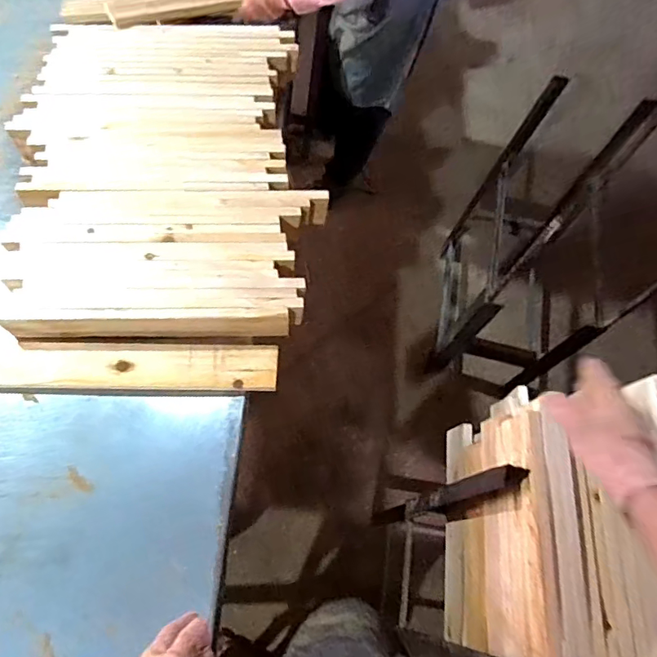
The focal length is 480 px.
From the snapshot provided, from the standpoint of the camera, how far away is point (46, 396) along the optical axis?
2.483ft

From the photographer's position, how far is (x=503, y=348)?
1.495 metres

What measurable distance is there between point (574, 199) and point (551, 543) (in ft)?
3.882

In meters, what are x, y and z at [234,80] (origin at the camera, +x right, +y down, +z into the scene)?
(-0.208, -0.527, 1.034)

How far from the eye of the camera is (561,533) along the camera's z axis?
0.709m

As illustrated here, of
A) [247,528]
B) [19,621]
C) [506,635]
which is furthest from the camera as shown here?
[247,528]

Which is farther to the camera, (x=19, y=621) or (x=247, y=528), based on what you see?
(x=247, y=528)

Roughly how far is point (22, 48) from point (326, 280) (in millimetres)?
999

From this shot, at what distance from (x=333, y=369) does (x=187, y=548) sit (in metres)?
0.847

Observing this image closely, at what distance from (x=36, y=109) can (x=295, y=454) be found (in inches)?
42.25

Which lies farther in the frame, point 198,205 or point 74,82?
point 74,82

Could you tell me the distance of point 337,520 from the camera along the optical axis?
139.4 centimetres

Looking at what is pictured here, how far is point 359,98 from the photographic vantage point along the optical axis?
1.397 m

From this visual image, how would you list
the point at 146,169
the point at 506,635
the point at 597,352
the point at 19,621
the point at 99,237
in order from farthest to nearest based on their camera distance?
the point at 597,352 > the point at 146,169 > the point at 99,237 > the point at 506,635 > the point at 19,621

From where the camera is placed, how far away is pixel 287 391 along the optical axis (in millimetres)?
1411

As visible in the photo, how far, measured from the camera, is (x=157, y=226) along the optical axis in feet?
2.746

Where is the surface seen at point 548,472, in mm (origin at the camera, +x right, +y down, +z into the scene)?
(310, 210, 737)

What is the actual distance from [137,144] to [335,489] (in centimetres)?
104.0

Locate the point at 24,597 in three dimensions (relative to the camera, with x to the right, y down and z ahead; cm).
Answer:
(-44.6, 39.6, 63.0)

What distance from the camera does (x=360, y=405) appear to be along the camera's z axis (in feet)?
4.901

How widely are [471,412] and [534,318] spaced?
392mm

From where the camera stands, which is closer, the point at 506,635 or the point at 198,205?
the point at 506,635

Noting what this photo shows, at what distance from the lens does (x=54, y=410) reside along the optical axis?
29.57 inches
